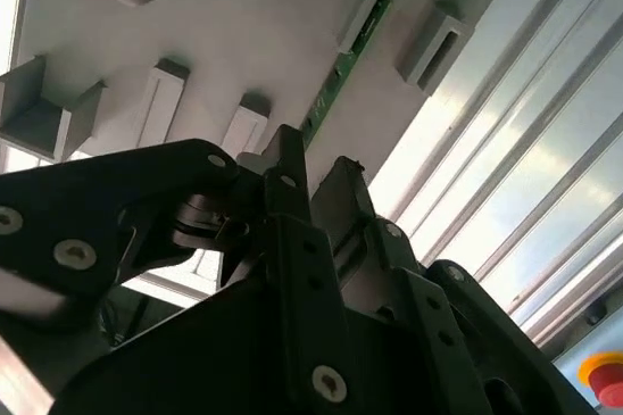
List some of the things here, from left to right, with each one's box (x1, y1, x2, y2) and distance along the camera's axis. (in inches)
1. gray plastic slot holder: [138, 58, 190, 148]; 9.2 in
2. gray plastic slot holder: [221, 91, 271, 158]; 9.5 in
3. gray plastic slot holder: [398, 6, 473, 96]; 8.1 in

